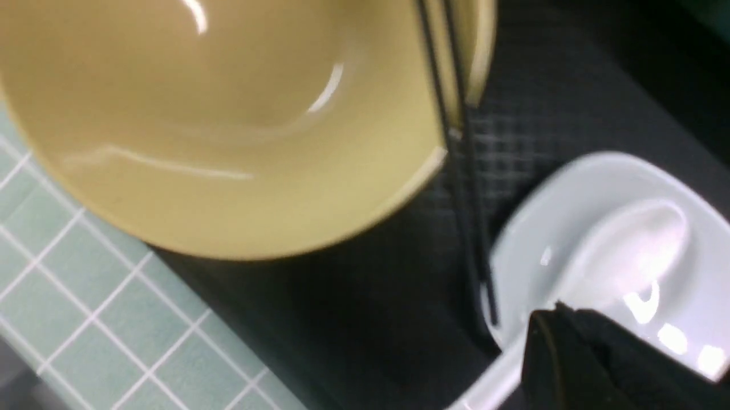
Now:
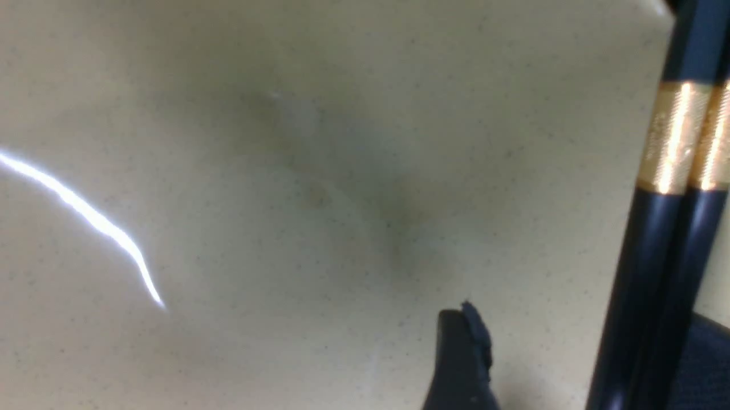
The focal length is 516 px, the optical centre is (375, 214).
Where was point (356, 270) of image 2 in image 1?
[331, 57]
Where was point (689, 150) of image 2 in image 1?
out of view
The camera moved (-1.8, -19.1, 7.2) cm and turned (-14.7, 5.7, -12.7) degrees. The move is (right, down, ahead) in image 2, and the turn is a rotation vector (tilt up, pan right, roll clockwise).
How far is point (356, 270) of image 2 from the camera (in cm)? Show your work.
In image 1: (331, 57)
Lens distortion: small
Corrected for the turn = (331, 57) rotated by (14.7, -5.7, 12.7) degrees = (327, -119)
Shift in y = -119 - 270 = -389 px
Pixels from centre = -119 - 214 = -333 px
Depth = (focal length * move down - pixels from centre * move ahead) / shift = (516 * (-19.1) - (-333) * 7.2) / (-389) = (-9855.6 - (-2397.6)) / (-389) = -7458 / (-389) = 19.2 cm
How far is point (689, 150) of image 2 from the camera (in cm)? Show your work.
In image 1: out of view, so can't triangulate
Depth ≈ 9.9 cm
